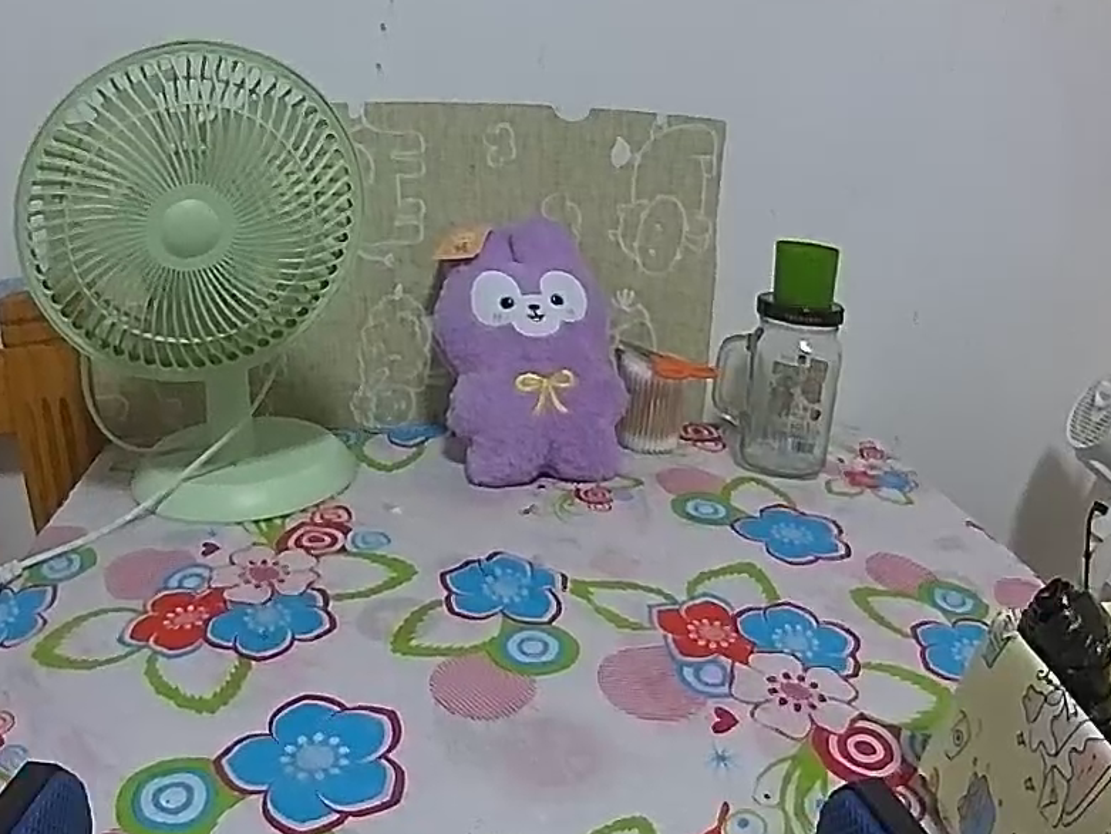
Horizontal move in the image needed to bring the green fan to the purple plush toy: right.
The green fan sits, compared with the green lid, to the left in the photo.
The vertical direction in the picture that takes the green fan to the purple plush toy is down.
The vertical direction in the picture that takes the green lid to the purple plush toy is down.
